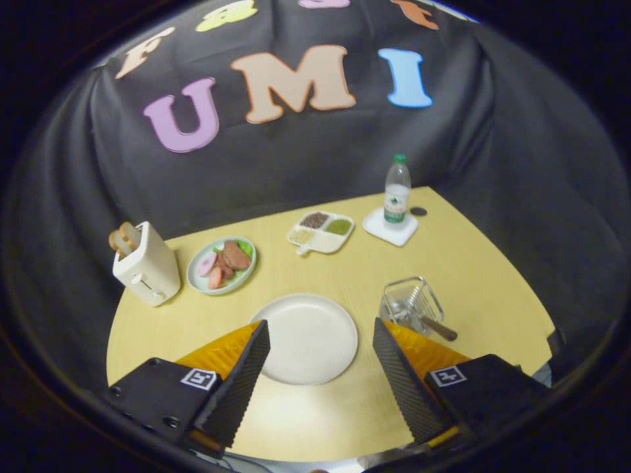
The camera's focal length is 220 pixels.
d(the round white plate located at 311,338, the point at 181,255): 51.9 cm.
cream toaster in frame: YES.
